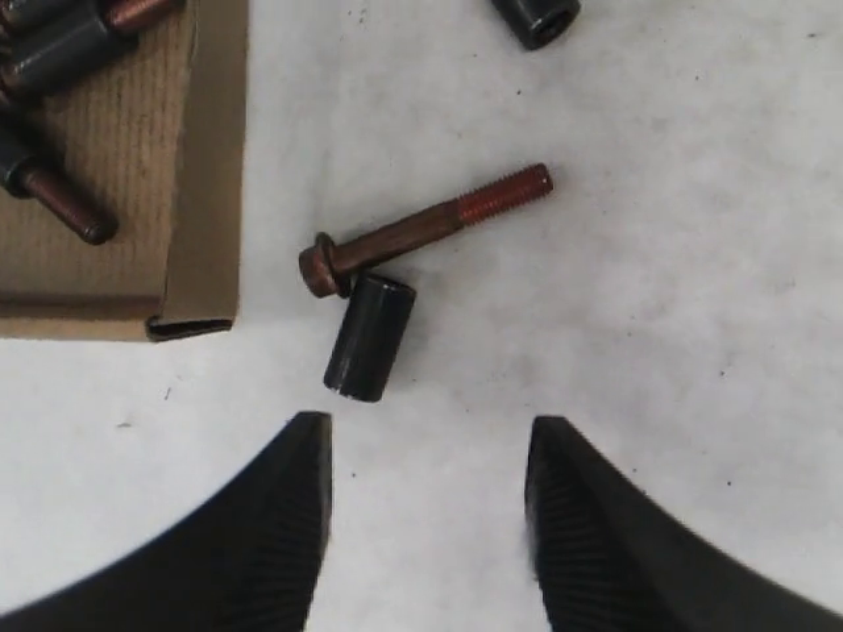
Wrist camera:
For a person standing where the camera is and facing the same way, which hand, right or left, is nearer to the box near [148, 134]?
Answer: left
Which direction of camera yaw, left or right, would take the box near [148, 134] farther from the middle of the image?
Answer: right
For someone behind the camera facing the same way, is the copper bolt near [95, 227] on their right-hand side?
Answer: no
